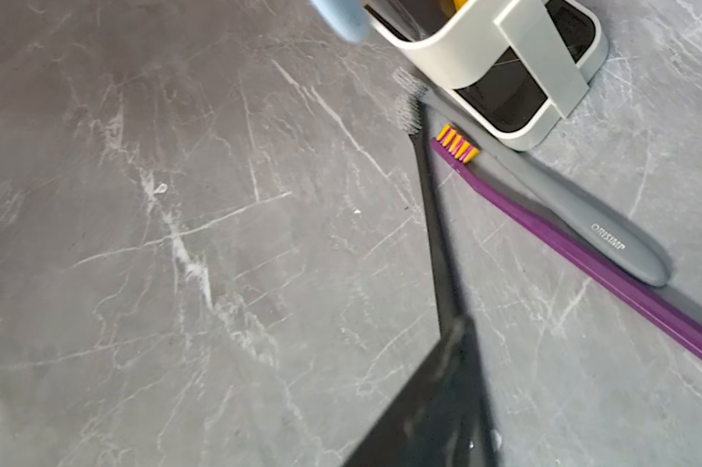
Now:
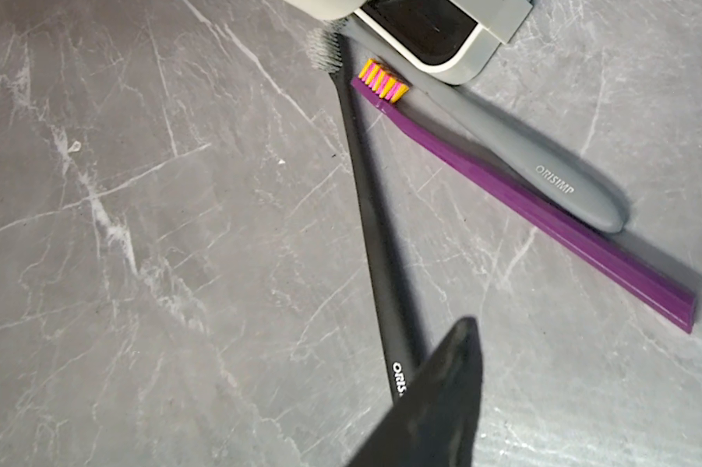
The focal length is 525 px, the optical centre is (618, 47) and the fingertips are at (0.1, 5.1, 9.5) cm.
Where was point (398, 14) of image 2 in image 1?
[483, 88]
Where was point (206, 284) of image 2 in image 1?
[279, 321]
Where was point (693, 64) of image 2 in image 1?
out of view
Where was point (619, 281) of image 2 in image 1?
[664, 329]
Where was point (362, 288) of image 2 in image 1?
[427, 329]
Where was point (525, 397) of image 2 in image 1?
[574, 435]
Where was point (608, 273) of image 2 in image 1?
[655, 321]
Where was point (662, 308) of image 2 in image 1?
out of view
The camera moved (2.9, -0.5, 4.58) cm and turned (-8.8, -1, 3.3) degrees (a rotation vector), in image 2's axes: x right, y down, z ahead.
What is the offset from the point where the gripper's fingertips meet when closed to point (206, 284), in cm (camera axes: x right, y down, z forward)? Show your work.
In image 1: (279, 321)
Lens distortion: small
With the camera's turn undone = (279, 321) rotated by (8.8, 1, -3.3) degrees = (326, 240)
Disparity in x = 326 − 206 = 120 px
Pixels from centre = 326 − 618 = -292 px
Depth = (focal length × move right − pixels from centre × move ahead) / disparity = (525 × 2.9 − (-292) × 4.58) / 120 = (1522.5 − (-1337.36)) / 120 = 2859.86 / 120 = 23.8 cm
Right of the camera ≈ -18.7 cm
Down from the camera ≈ 10.1 cm
Offset = (right, down, depth) − fingertips = (-18.7, 10.1, 23.8) − (0.1, 5.1, 9.5) = (-18.8, 5.0, 14.3) cm
If I closed now, would that point be between the fingertips? no
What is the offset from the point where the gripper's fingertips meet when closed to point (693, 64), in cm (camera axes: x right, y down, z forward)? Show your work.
In image 1: out of view, so can't triangulate
Estimated depth ≈ 22.1 cm
Right of the camera = (x − centre x) × depth / focal length = (693 − 618) × 22.1 / 525 = 3.2 cm
Down from the camera = (y − centre y) × depth / focal length = (64 − 47) × 22.1 / 525 = 0.7 cm
Offset = (right, down, depth) − fingertips = (3.2, 0.7, 22.1) − (0.1, 5.1, 9.5) = (3.1, -4.4, 12.6) cm
If I closed now, would that point be between the fingertips? no
